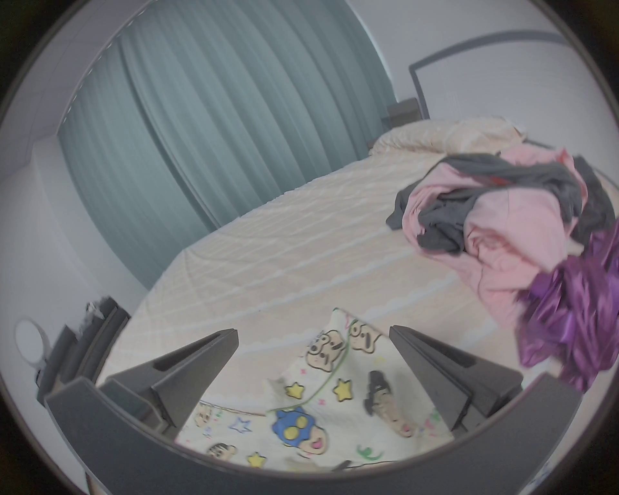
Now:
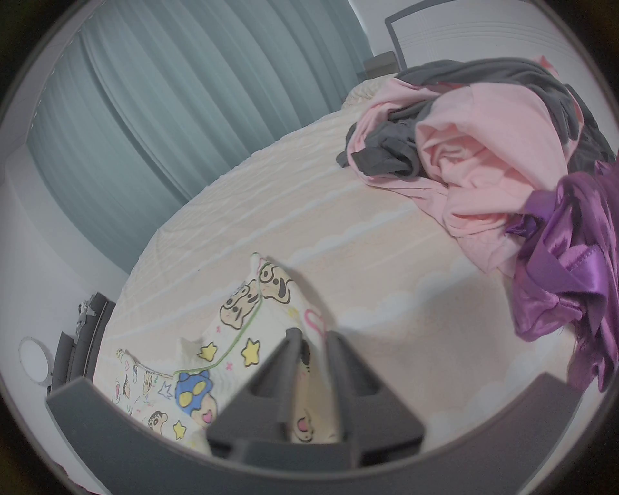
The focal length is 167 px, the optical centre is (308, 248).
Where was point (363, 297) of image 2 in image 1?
hidden
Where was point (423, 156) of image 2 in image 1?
[468, 241]
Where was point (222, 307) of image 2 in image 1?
[308, 353]
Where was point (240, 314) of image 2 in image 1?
[328, 359]
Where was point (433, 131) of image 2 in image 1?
[477, 227]
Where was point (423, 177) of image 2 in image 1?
[464, 252]
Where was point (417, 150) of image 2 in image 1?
[463, 235]
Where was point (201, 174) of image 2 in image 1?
[231, 203]
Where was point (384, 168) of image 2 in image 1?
[438, 247]
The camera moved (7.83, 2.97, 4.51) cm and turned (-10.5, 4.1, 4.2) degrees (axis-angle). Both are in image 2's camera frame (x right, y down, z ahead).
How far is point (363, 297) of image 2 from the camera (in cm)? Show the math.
Same point in image 1: hidden, so can't triangulate
Estimated depth ~ 11.0 cm
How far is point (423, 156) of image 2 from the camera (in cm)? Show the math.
Same point in image 1: (468, 241)
Lens distortion: too large to triangulate
Estimated depth ~ 11.2 cm
